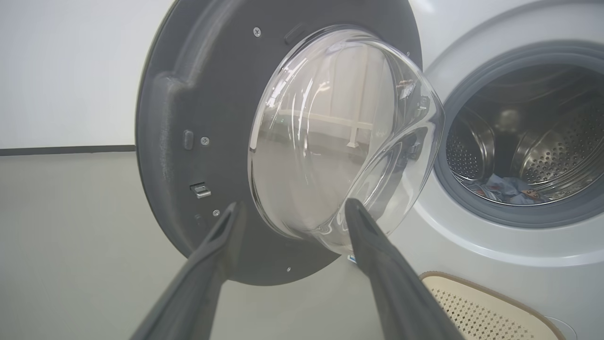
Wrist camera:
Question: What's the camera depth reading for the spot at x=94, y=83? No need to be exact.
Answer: About 95cm.

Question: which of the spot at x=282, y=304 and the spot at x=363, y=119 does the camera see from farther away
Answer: The spot at x=282, y=304.

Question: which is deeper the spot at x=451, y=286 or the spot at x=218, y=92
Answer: The spot at x=451, y=286.

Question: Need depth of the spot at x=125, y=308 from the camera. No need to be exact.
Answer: About 53cm.

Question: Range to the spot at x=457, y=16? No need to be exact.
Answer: About 39cm.

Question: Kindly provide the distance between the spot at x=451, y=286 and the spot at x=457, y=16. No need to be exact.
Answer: About 58cm.

